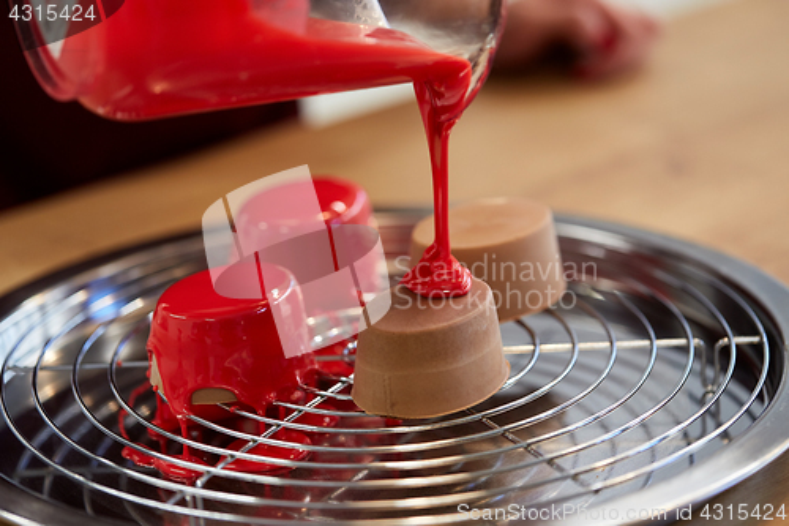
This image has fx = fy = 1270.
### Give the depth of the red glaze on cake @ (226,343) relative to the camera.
Roughly 0.549 m.

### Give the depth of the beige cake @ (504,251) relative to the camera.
Roughly 0.606 m.

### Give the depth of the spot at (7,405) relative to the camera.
Roughly 0.600 m.

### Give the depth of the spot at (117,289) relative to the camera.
Roughly 0.693 m.

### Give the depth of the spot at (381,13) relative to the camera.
Roughly 0.494 m.

